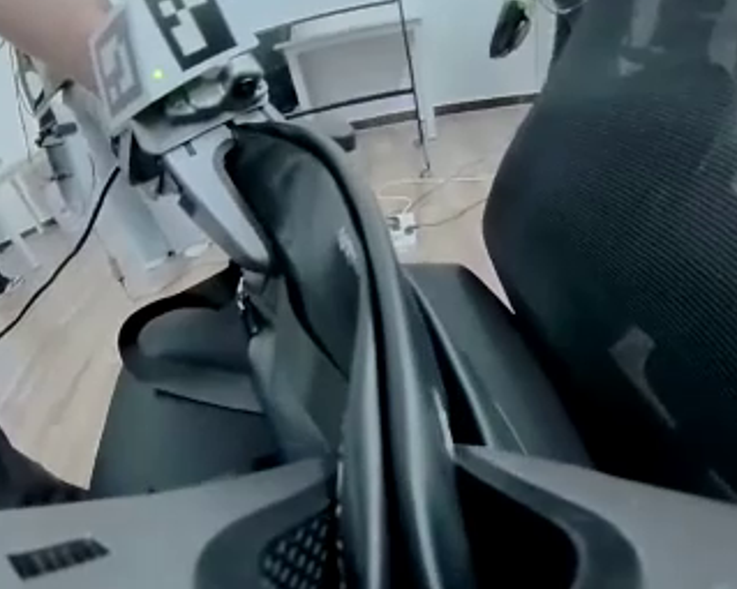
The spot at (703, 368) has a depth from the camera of 6 in.
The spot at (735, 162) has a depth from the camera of 5 in.
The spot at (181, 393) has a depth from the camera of 13 in.
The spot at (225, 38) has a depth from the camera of 7 in.
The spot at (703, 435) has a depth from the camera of 6 in.
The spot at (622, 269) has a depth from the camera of 9 in.
